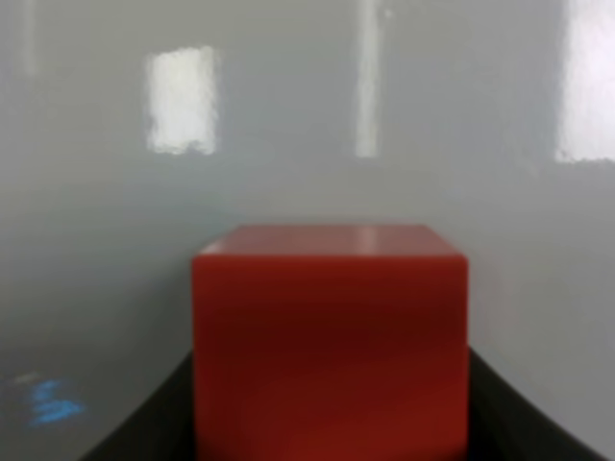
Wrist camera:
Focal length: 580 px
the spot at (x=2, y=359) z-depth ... 0.133 metres
